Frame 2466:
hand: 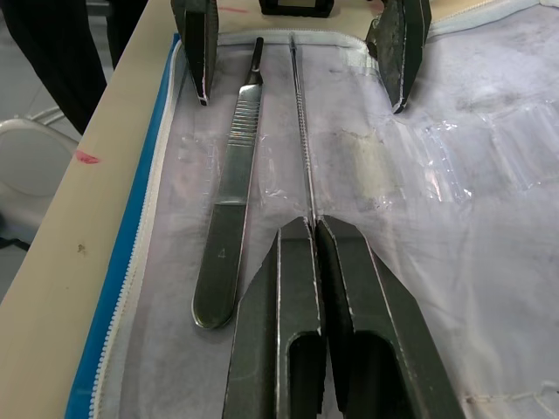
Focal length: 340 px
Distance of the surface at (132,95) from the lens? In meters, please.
0.143 metres.

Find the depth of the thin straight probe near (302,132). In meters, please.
0.126 metres.

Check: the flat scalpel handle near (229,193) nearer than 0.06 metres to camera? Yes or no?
No.

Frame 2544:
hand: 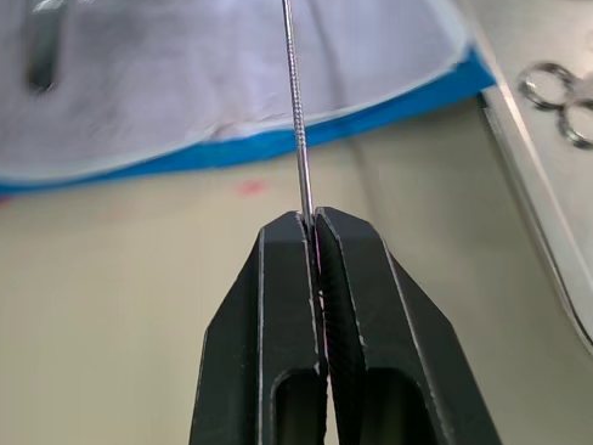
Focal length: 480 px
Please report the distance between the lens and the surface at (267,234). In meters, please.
0.080 metres.

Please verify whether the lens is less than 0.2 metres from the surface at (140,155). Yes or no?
Yes.

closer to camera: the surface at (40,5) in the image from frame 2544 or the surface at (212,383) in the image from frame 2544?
The surface at (212,383) in the image from frame 2544.

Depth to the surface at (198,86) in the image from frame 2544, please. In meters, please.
0.172 metres.

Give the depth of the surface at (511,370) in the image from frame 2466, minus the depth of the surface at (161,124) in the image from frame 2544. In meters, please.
-0.080 metres.

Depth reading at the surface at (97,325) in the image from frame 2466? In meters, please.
0.089 metres.

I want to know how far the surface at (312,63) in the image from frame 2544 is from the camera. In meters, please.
0.181 metres.

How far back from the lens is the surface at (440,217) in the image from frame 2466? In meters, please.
0.106 metres.

